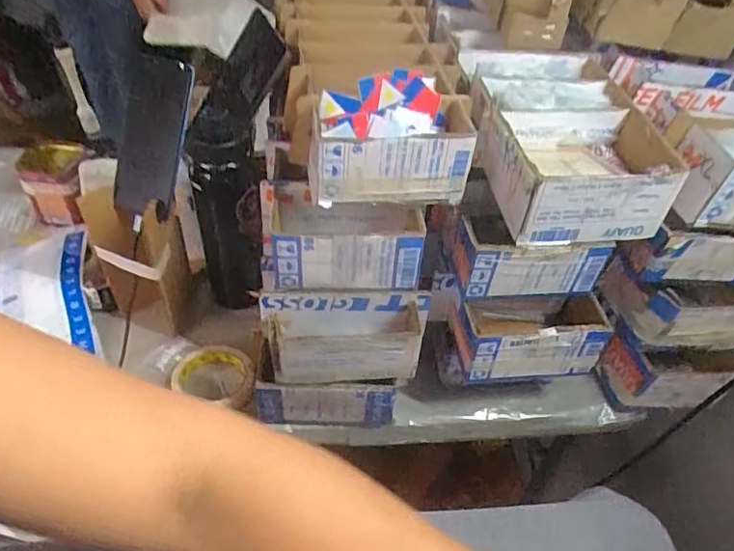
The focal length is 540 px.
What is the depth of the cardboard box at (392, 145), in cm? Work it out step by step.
Edges: (311, 136), (476, 135)
Physical size ≈ 16.4 cm
Apparent size = √((476 − 311)² + (136 − 135)²) = 165 px
Depth = focal length × physical size ÷ apparent size = 540 × 16.4 ÷ 165 = 53.7 cm
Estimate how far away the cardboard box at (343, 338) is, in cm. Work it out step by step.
Edges: (262, 331), (425, 331)
Physical size ≈ 17.5 cm
Apparent size = 425 − 262 = 163 px
Depth = focal length × physical size ÷ apparent size = 540 × 17.5 ÷ 163 = 58.0 cm
